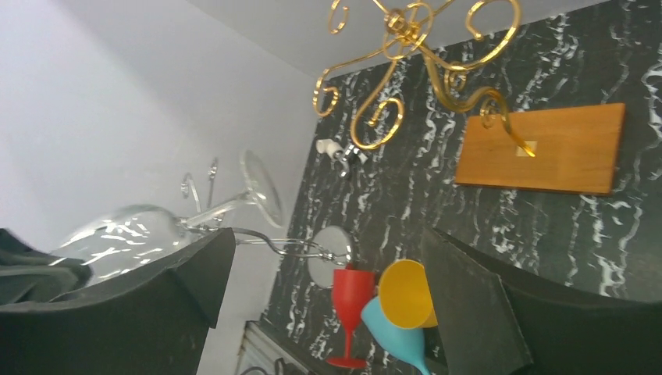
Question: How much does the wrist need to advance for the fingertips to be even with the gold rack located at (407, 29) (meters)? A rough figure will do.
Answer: 0.23

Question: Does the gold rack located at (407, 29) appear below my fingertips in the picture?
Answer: no

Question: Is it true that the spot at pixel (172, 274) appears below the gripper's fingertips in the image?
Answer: yes

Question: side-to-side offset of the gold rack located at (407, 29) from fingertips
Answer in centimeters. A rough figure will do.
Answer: 8 right

